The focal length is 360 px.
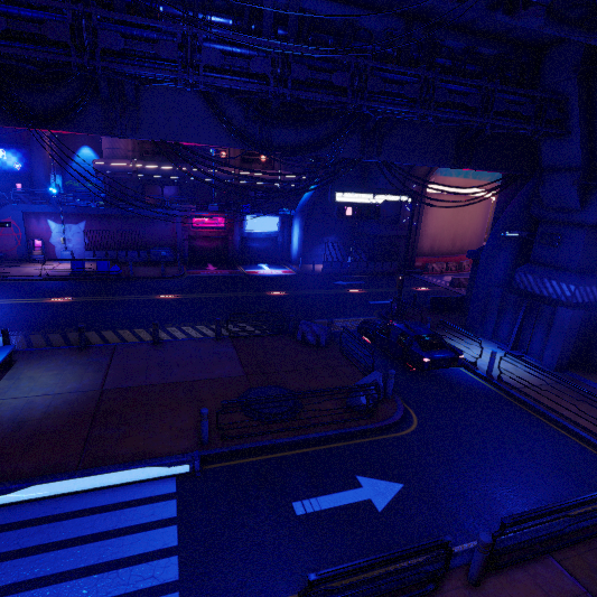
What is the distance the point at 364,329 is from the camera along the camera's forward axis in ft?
57.2

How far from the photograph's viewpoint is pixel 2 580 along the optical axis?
616 centimetres

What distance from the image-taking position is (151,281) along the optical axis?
87.3 ft

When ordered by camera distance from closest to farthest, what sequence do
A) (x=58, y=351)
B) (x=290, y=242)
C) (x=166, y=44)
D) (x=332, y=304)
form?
(x=166, y=44), (x=58, y=351), (x=332, y=304), (x=290, y=242)

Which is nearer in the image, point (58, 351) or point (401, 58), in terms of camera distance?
point (401, 58)

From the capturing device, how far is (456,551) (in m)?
7.53

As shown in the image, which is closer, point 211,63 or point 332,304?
point 211,63

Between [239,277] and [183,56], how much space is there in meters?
20.8

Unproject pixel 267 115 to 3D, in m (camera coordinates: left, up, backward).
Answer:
(1.26, 7.13, -14.10)

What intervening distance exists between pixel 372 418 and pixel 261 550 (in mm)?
5515

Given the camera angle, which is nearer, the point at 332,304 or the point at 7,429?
the point at 7,429

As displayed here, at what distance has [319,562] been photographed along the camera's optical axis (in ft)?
23.0

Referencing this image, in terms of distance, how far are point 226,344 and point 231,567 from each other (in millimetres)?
10105

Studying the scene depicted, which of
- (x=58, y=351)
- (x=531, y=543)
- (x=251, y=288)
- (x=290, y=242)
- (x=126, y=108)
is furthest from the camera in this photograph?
(x=290, y=242)

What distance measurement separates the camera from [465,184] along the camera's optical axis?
3756 centimetres

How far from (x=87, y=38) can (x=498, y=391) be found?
684 inches

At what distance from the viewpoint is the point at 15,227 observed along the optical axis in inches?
1123

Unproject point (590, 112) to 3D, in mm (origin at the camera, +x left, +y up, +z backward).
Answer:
(-10967, 6982, -14059)

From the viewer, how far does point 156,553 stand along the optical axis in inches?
271

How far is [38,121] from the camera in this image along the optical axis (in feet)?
38.5

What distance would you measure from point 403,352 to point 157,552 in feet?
35.9

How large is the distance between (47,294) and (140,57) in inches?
718

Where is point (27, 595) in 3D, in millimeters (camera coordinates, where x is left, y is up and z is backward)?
(4727, -5173, -5977)
